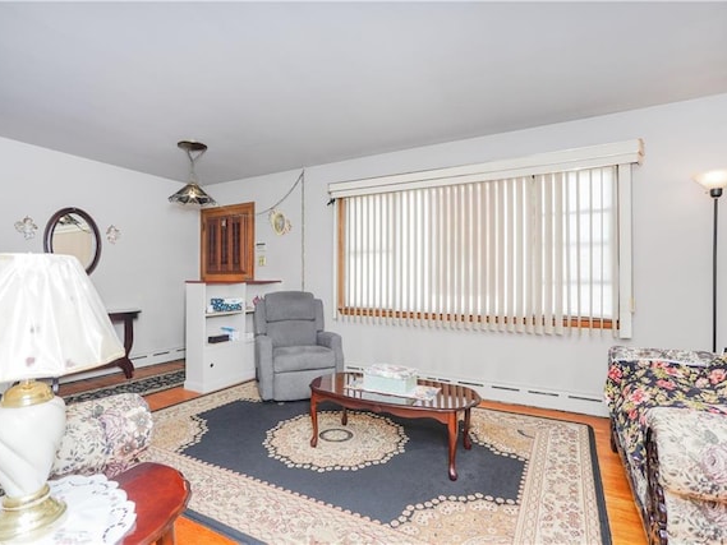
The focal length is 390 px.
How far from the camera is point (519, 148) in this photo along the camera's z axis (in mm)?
3486

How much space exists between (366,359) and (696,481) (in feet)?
10.4

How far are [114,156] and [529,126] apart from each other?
4.28 m

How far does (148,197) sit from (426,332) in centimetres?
391

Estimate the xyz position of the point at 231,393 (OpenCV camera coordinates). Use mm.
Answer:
(-1287, 1187, 3769)

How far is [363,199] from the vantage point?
4258 millimetres

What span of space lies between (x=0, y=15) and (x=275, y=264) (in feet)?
10.9

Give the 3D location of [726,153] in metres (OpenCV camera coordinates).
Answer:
(2.65, -0.87, 2.83)

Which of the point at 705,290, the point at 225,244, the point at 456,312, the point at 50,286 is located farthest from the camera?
the point at 225,244

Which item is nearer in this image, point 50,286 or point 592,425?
point 50,286

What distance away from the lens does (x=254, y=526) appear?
5.92ft

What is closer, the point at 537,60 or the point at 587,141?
the point at 537,60

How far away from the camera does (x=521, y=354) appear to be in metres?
3.48

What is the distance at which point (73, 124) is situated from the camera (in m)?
3.32

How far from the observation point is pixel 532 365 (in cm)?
344

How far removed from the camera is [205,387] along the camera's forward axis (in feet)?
12.6

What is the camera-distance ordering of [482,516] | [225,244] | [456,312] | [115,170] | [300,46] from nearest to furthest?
1. [482,516]
2. [300,46]
3. [456,312]
4. [115,170]
5. [225,244]

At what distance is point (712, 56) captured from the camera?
92.4 inches

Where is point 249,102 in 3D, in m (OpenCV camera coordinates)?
(-0.86, -1.29, 2.92)

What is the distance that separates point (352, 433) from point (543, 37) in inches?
109

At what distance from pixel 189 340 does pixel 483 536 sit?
326 cm

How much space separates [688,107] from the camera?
2.92 m

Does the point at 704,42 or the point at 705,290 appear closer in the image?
the point at 704,42
